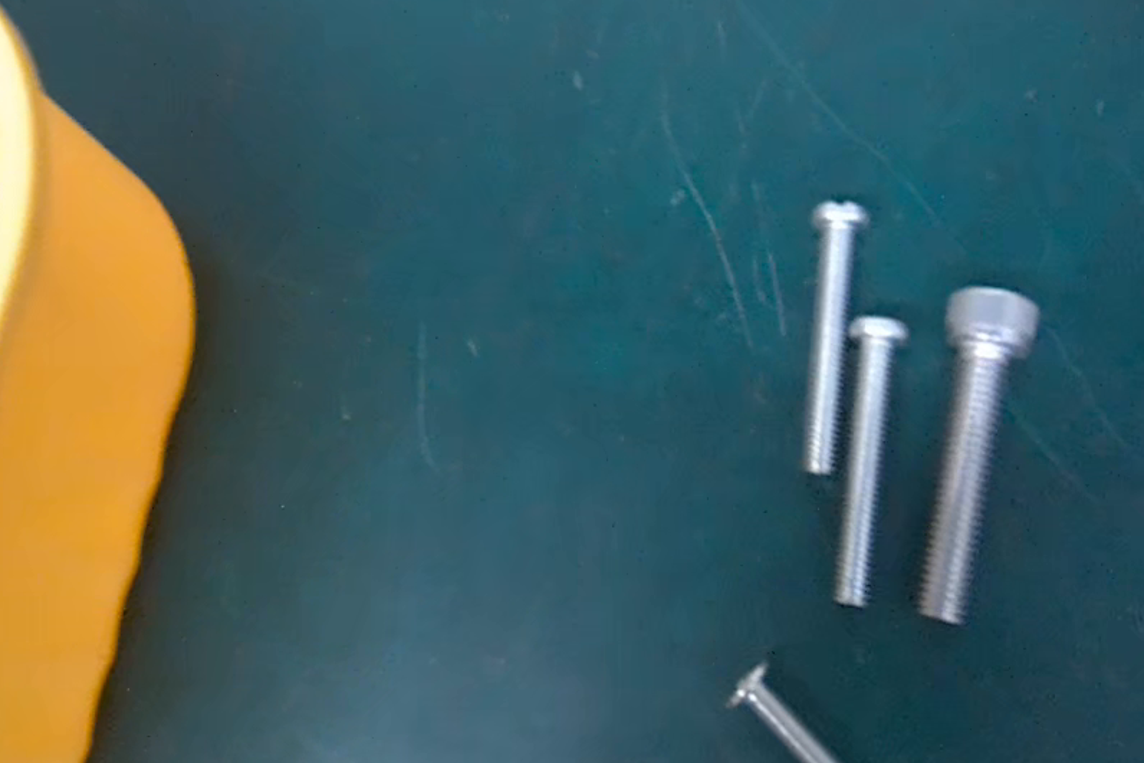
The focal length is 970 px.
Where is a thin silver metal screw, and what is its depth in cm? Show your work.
Location: (841, 214)
Edge pixels: (830, 472), (840, 201)
Size in the image = sqrt((840 - 830)^2 + (472 - 201)^2) = 271 px
Real size: about 4.4 cm
Distance = focal length * real size / size in the image = 970 * 4.4 / 271 = 15.7 cm
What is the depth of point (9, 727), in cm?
15.3
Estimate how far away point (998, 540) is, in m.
0.153
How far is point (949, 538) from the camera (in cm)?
15.2
